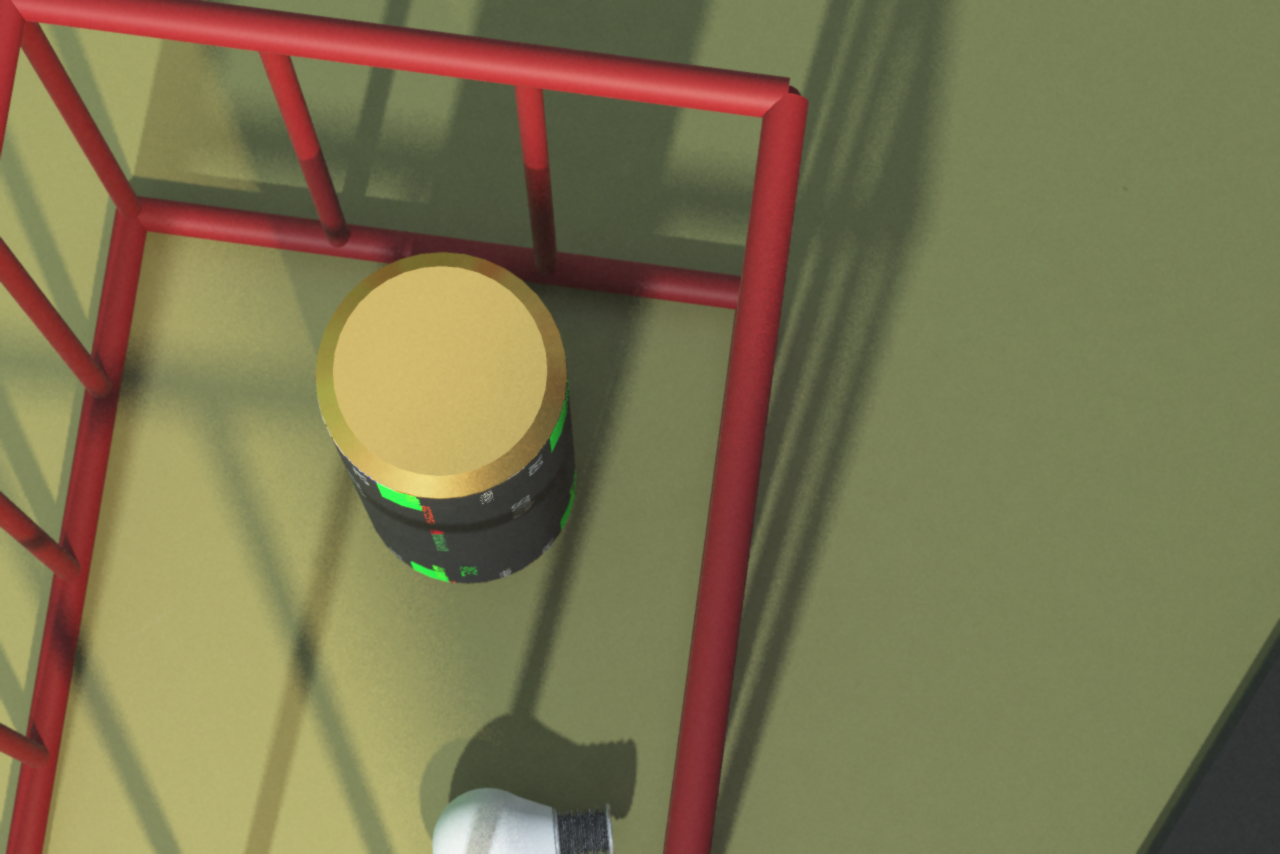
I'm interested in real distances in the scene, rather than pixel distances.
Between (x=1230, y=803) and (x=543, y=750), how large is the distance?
16.8 cm

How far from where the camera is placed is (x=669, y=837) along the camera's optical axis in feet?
2.073

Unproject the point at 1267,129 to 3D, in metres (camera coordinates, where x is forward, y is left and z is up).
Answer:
(0.845, -0.160, 0.076)

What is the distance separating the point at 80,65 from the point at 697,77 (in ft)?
0.803

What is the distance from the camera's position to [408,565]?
823mm

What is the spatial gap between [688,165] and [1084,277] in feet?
0.342

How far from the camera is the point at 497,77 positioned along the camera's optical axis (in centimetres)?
66.0

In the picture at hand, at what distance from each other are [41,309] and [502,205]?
15.1 cm

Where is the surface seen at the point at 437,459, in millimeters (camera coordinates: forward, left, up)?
(691, 42, -7)

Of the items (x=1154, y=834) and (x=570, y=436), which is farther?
(x=1154, y=834)

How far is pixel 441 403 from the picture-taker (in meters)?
0.694

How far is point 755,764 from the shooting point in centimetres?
81.3

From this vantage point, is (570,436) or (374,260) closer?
(570,436)

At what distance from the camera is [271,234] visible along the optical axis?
82.8 cm

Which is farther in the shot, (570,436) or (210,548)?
(210,548)

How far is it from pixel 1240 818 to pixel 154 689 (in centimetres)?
26.7

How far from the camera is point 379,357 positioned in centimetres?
69.5

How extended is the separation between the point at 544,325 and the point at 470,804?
14.5 cm

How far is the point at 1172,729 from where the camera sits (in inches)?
32.10

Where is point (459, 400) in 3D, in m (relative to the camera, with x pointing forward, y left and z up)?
(0.694, 0.038, 0.006)

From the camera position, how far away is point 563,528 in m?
0.824
